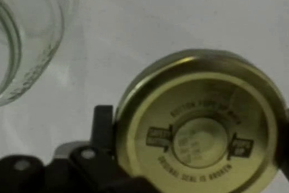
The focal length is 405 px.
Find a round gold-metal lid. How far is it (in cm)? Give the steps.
Location: (202, 135)
Endpoints: (122, 122), (277, 142)
Span in the image = sqrt((277 - 122)^2 + (142 - 122)^2) = 156 px
Real span: about 5.6 cm
Distance from the camera = focal length * real span / span in the image = 405 * 5.6 / 156 = 14.5 cm
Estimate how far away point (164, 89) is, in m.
0.137
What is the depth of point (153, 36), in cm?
35.5
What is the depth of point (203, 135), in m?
0.143
